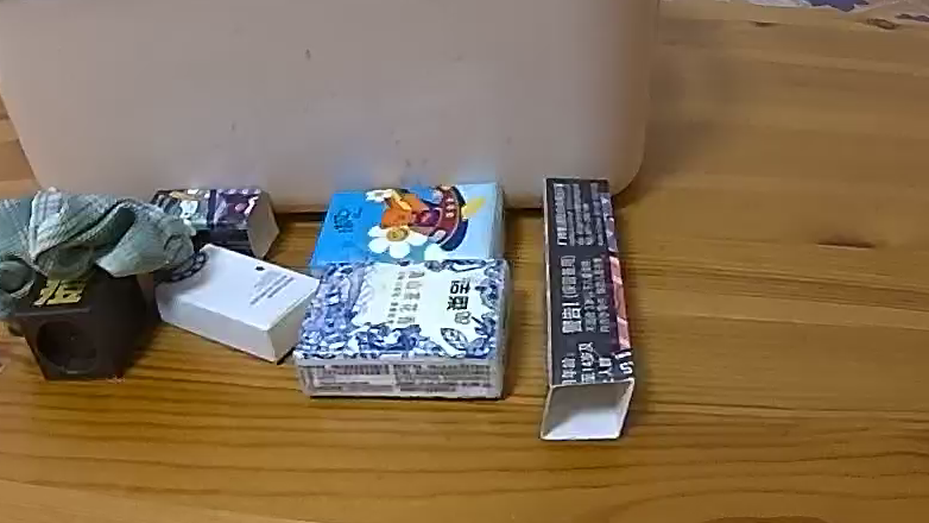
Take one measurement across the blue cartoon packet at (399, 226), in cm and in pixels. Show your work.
True size: about 6.6 cm
Endpoints: (320, 232), (501, 219)
Apparent size = sqrt((501 - 320)^2 + (232 - 219)^2) = 181 px
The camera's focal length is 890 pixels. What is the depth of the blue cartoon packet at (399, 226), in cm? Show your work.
Depth = focal length * true size / apparent size = 890 * 6.6 / 181 = 32.5 cm
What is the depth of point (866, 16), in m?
0.516
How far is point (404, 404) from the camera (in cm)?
28.0
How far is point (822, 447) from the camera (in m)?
0.254
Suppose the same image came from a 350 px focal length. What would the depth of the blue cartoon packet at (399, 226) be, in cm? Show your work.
Depth = focal length * true size / apparent size = 350 * 6.6 / 181 = 12.8 cm
